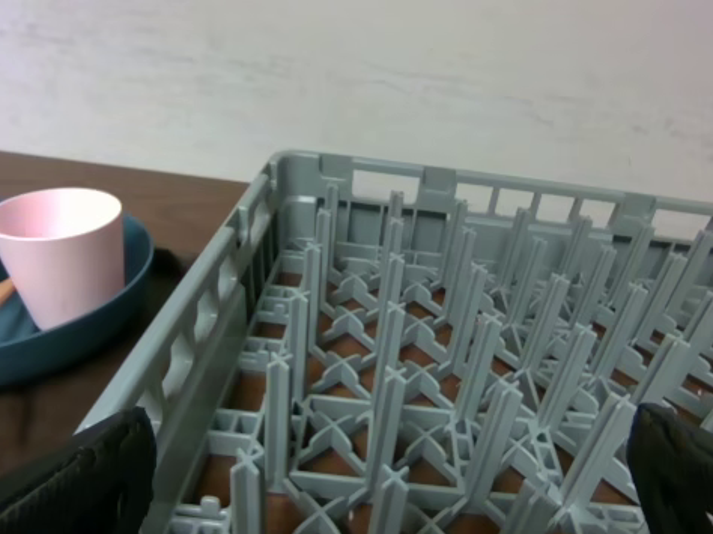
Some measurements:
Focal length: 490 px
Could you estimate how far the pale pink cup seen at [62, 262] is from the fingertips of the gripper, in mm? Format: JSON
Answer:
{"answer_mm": 274}
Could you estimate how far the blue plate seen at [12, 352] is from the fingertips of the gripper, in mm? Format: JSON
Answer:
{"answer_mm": 263}
